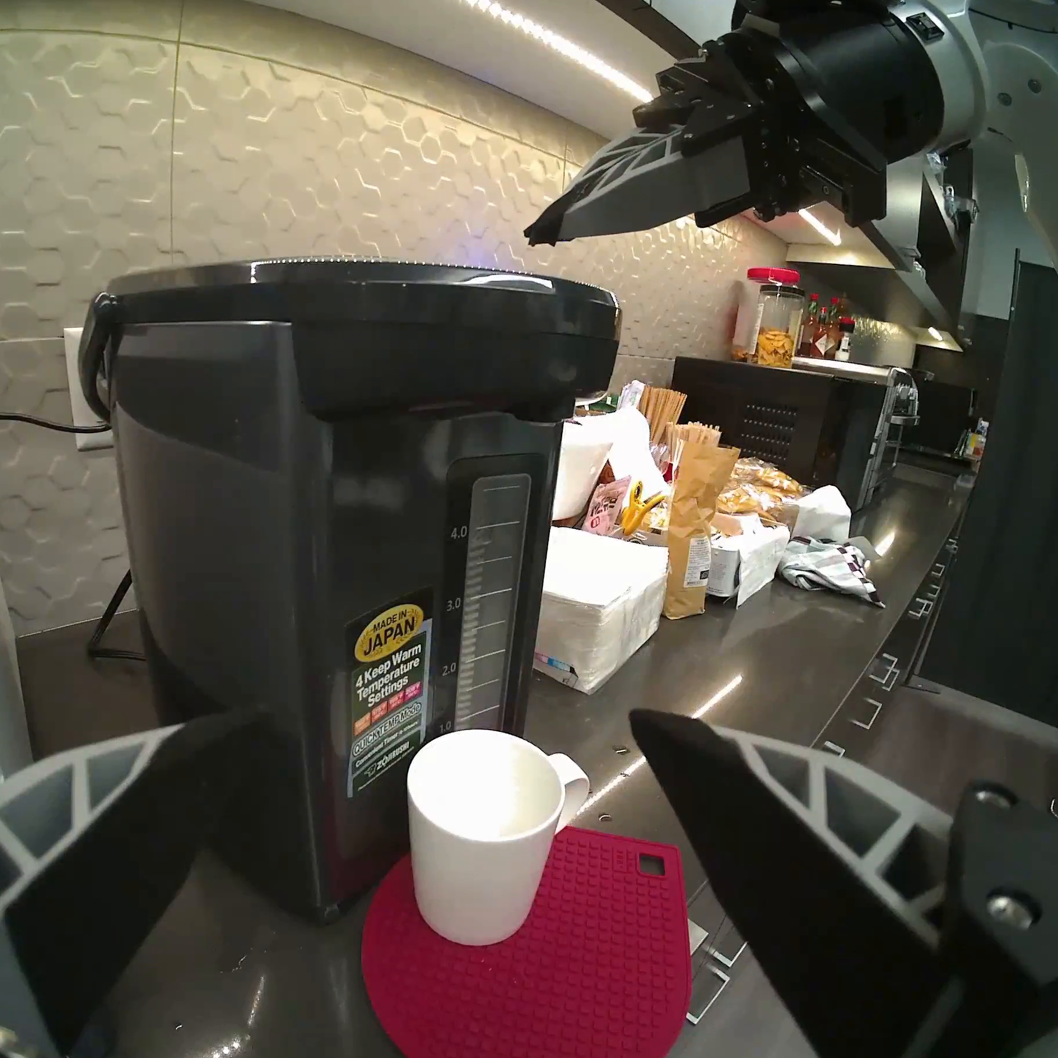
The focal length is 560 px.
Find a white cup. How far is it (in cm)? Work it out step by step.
Pixel: (488, 799)
Edge pixels: (427, 923), (519, 738)
Span in pixels = √((519 − 427)² + (923 − 738)²) = 207 px
Real span ≈ 11.1 cm
Distance from the camera = focal length × real span / span in pixels = 560 × 11.1 / 207 = 30.0 cm
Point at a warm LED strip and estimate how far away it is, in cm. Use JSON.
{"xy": [493, 10], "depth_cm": 49.0}
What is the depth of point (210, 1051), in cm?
22.6
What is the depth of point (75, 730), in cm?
42.6
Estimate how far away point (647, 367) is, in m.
1.160
